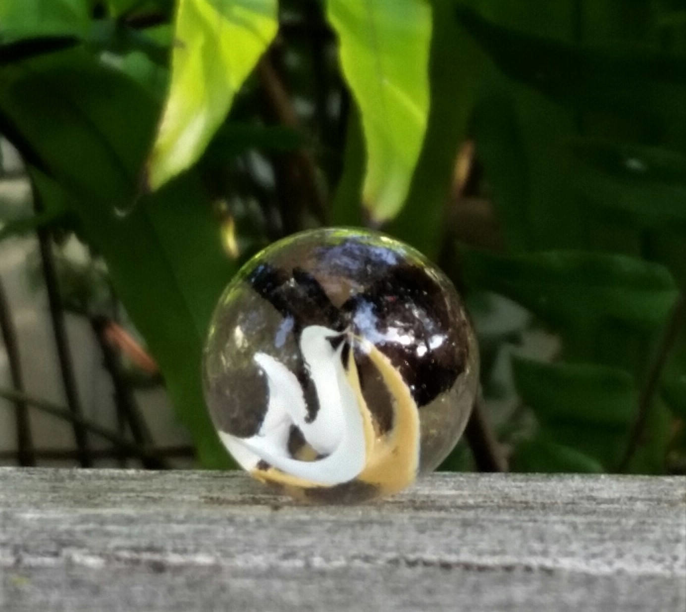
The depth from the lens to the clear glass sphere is 140 millimetres.
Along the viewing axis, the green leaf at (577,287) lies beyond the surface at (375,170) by 42 millimetres.
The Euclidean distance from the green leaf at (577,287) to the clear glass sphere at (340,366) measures 62 millimetres.
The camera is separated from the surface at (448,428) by 146 millimetres.
